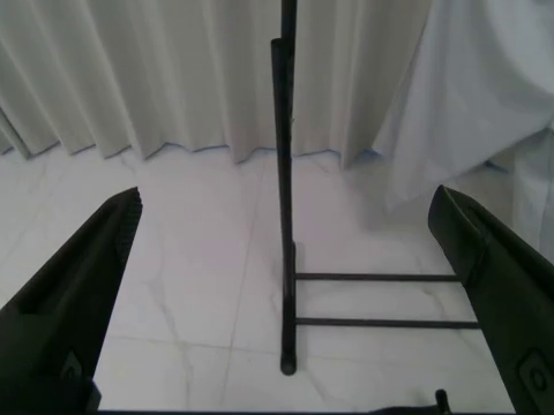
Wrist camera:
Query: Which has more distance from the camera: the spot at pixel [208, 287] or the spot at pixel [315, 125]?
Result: the spot at pixel [315, 125]
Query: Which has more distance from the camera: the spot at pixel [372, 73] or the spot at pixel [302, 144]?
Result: the spot at pixel [302, 144]
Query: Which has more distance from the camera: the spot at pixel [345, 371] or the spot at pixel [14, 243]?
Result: the spot at pixel [14, 243]
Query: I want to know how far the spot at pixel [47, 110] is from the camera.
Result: about 4.5 ft
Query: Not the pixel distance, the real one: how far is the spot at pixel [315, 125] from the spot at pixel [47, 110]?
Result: about 3.3 ft
